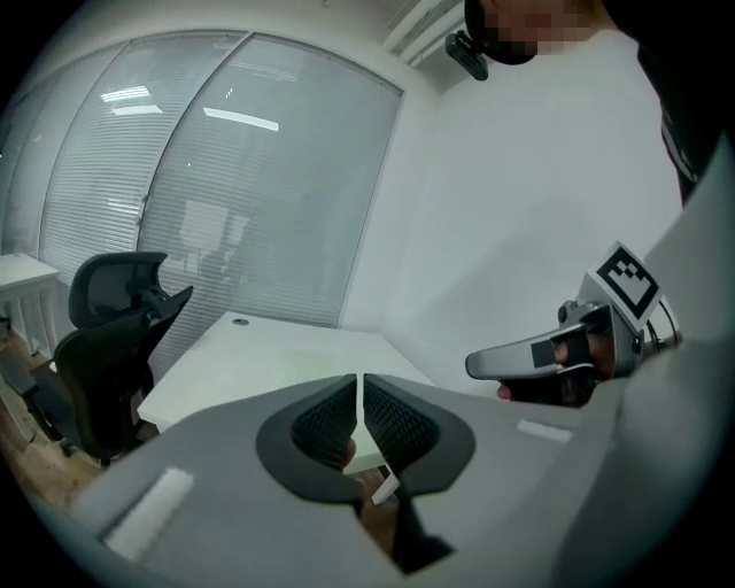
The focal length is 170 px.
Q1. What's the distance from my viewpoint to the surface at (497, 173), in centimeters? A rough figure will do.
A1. 53 cm

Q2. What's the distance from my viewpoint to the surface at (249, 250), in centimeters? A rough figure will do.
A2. 68 cm

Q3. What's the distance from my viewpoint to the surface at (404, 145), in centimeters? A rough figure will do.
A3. 86 cm

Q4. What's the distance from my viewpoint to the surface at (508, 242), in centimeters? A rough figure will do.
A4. 50 cm

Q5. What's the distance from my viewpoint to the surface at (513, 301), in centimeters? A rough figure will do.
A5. 47 cm

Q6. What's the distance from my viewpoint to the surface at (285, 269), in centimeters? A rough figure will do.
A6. 77 cm

